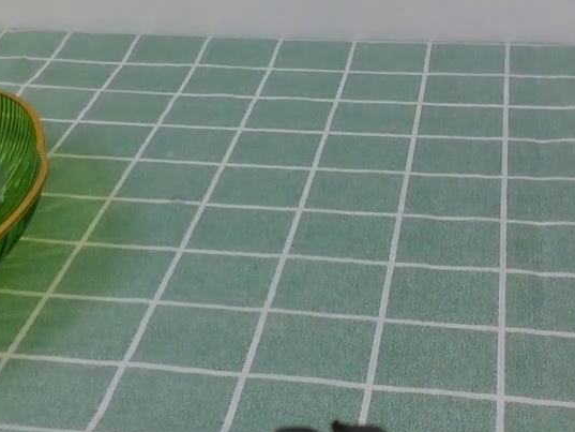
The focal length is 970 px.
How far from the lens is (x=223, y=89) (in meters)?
0.578

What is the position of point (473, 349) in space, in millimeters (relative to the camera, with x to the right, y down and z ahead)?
(71, 51, 369)

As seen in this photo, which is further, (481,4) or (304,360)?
(481,4)

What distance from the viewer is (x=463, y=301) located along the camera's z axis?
1.295ft

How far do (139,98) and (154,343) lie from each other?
22.7cm

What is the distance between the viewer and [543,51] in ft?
1.978

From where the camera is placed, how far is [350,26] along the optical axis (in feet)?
2.061

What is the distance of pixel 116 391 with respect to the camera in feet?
1.171

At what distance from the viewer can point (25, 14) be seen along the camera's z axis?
2.177 ft

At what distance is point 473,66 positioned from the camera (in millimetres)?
591

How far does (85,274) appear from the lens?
16.64 inches

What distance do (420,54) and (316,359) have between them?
297mm

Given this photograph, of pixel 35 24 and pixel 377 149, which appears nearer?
pixel 377 149

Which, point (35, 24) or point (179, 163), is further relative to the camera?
point (35, 24)

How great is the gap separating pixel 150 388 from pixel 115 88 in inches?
10.67

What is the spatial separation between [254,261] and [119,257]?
6.1 centimetres

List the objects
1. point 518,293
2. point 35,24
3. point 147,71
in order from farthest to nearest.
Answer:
point 35,24
point 147,71
point 518,293

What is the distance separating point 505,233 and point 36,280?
8.19 inches

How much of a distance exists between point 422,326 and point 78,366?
134mm

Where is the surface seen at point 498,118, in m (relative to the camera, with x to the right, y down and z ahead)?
(0.115, -0.053, 0.531)

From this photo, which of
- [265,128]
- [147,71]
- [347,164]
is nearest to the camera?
[347,164]

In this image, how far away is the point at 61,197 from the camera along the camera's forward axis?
480mm

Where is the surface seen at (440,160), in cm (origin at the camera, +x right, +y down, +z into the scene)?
(7.8, -2.8, 49.6)
